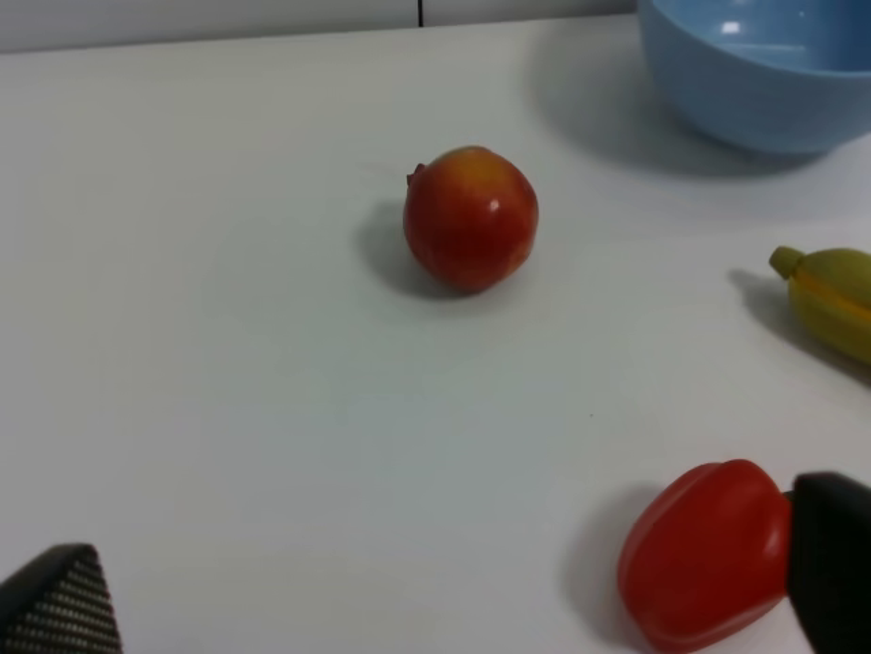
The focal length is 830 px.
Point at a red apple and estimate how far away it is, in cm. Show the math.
Location: (471, 217)
Endpoints: (440, 157), (502, 280)
Apparent size = sqrt((502 - 440)^2 + (280 - 157)^2) = 138 px
Physical size ≈ 7.3 cm
Distance = focal length * physical size / apparent size = 830 * 7.3 / 138 = 43.9 cm
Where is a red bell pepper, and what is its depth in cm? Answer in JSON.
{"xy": [704, 553], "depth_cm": 31.0}
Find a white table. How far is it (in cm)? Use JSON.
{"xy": [244, 395], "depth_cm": 41.6}
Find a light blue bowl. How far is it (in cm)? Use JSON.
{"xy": [762, 74], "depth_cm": 43.5}
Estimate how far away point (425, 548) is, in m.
0.36
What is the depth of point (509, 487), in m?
0.38
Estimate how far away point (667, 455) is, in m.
0.39
